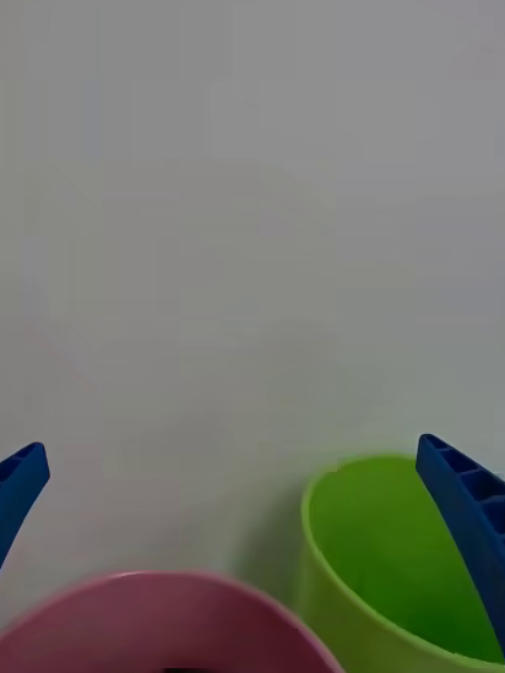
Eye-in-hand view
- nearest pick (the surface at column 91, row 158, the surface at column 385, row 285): the surface at column 91, row 158
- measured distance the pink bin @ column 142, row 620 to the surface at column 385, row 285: 25.0 cm
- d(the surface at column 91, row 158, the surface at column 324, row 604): 28.7 cm
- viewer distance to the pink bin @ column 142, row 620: 25.2 cm
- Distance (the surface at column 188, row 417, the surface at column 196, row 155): 17.4 cm
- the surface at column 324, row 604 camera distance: 26.5 cm
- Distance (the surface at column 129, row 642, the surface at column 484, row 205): 34.7 cm
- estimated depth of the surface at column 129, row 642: 25.4 cm
